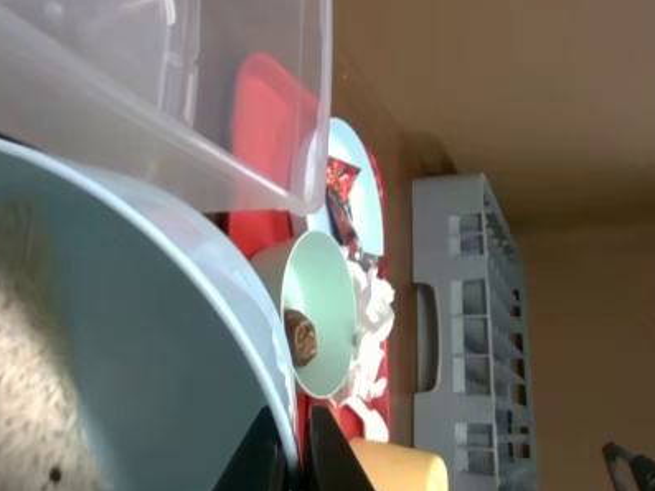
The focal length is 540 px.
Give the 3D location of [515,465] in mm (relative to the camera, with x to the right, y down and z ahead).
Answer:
(333, 392, 968)

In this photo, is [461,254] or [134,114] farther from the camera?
[461,254]

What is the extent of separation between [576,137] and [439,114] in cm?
21.4

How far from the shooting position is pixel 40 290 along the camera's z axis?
130 mm

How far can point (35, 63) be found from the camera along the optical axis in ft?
0.450

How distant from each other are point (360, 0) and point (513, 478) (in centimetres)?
82.5

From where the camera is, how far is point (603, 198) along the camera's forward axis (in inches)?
39.27

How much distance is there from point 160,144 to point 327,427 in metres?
0.134

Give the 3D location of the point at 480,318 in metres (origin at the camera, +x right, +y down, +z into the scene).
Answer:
(0.201, 0.097, 0.716)

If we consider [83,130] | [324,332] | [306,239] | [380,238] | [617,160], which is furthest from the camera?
[617,160]

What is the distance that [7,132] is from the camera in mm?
188

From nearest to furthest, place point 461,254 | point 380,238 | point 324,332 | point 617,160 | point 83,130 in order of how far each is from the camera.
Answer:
1. point 83,130
2. point 324,332
3. point 380,238
4. point 461,254
5. point 617,160

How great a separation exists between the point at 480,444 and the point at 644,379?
548mm

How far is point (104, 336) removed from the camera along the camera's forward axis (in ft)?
0.436

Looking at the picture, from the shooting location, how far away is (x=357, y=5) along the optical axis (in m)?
0.544

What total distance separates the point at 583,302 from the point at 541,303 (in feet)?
0.256

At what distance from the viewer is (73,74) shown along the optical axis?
0.141 m

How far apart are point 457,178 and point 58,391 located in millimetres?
710

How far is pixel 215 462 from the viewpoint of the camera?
0.420ft

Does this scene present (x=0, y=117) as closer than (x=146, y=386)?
No

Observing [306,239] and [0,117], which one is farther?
[306,239]

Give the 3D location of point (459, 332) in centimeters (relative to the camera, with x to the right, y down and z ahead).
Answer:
(17.4, 11.5, 72.0)

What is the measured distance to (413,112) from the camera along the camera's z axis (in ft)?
2.427
